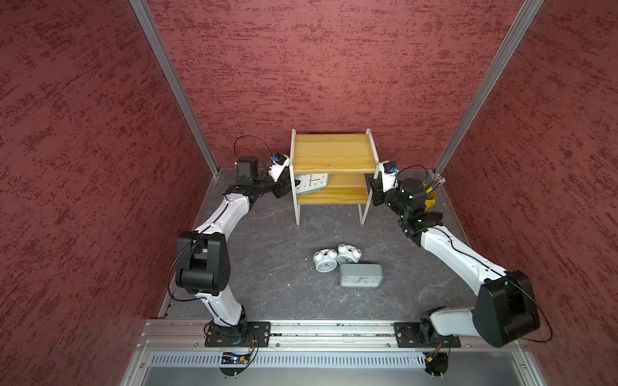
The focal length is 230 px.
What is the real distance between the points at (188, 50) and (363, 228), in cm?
95.4
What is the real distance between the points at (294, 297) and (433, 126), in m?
0.948
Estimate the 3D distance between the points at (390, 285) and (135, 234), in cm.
87.4
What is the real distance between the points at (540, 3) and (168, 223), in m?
1.426
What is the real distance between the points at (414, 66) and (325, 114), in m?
0.378
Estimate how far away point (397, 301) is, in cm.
82.8
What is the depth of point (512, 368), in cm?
72.3
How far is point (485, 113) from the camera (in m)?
0.932
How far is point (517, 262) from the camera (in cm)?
78.4
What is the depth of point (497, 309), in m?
0.414
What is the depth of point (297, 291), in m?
0.843
